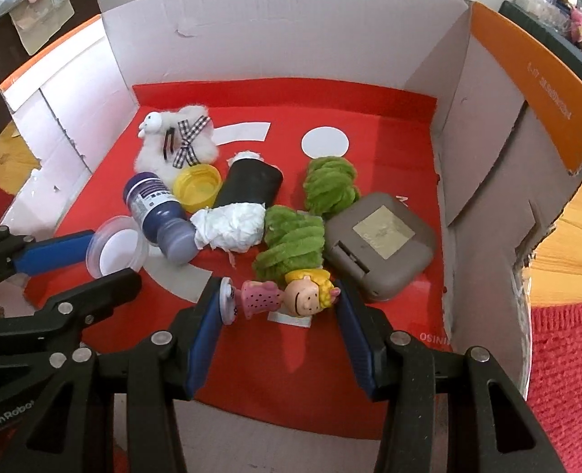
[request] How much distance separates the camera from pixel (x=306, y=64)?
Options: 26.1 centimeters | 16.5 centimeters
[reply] 16.5 centimeters
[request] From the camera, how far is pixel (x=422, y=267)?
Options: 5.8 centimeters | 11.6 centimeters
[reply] 11.6 centimeters
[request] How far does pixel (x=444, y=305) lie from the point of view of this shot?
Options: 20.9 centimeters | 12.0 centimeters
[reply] 12.0 centimeters
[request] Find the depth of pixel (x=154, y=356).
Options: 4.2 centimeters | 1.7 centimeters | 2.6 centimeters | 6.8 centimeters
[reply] 6.8 centimeters
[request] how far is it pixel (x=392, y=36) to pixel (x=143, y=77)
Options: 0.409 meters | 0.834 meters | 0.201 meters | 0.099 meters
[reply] 0.201 meters
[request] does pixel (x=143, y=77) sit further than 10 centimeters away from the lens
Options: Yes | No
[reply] Yes
